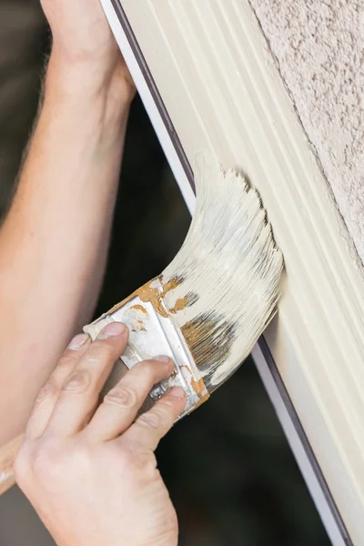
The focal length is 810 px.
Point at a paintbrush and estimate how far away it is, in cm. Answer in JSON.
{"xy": [207, 289], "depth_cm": 46.5}
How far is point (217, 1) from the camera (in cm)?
41.8
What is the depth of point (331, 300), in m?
0.418
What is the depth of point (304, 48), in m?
0.395
